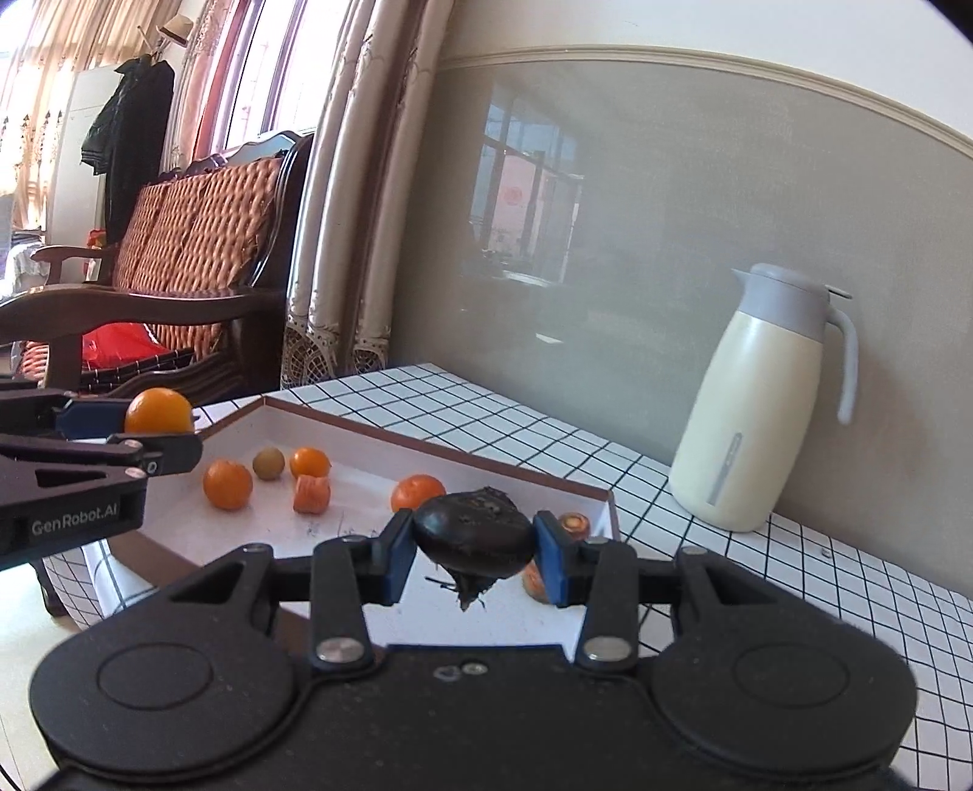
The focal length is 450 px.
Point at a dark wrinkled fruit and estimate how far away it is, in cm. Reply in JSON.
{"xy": [474, 533], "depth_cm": 13.0}
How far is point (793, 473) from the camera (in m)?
0.47
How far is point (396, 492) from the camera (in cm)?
34.1
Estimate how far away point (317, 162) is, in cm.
65.4
